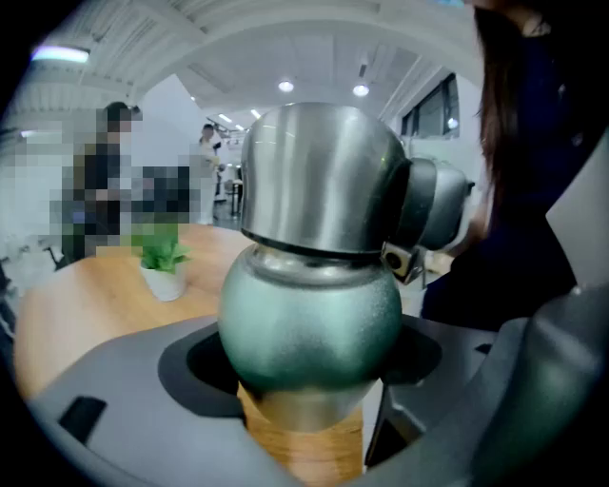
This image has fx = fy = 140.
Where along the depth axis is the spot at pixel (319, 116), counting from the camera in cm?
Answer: 3.7 centimeters
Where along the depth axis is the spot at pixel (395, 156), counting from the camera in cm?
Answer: 4.4 centimeters
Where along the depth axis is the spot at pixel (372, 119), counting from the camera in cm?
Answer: 3.9 centimeters
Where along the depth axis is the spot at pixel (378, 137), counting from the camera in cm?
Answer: 4.0 centimeters
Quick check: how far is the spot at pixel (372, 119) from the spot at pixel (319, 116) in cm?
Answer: 2.0 centimeters
